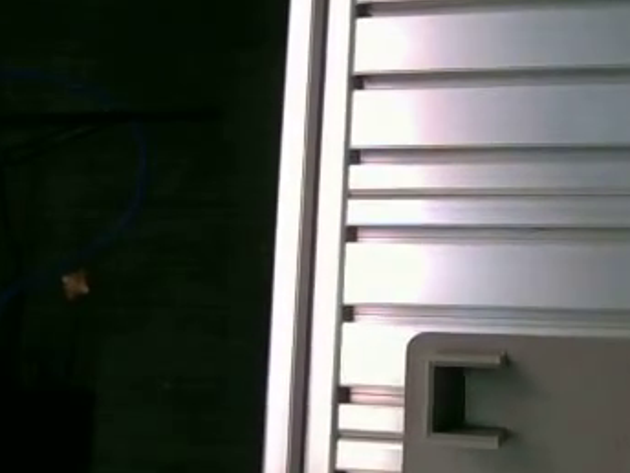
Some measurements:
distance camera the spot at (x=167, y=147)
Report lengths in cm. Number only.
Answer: 133.3
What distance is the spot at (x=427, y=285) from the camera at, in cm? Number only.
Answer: 33.7
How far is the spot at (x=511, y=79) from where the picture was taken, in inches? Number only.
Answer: 13.3
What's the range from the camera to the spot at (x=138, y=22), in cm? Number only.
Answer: 138.7
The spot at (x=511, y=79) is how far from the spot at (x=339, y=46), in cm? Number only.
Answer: 8.5
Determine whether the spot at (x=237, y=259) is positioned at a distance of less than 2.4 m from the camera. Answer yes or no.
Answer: yes
